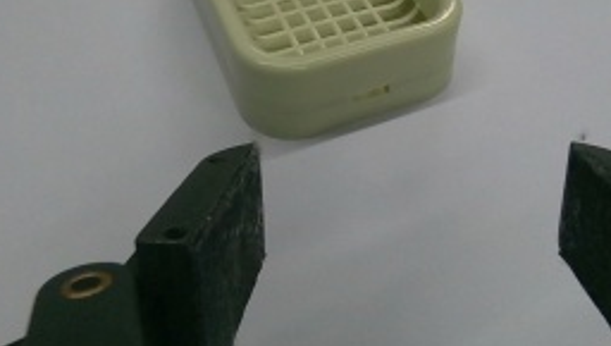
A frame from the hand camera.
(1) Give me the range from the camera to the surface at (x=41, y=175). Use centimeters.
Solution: around 18.3 centimeters
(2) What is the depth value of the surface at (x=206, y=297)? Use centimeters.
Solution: around 7.4 centimeters
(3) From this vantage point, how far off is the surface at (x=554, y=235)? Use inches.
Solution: around 6.3 inches
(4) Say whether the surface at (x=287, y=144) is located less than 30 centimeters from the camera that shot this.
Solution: yes
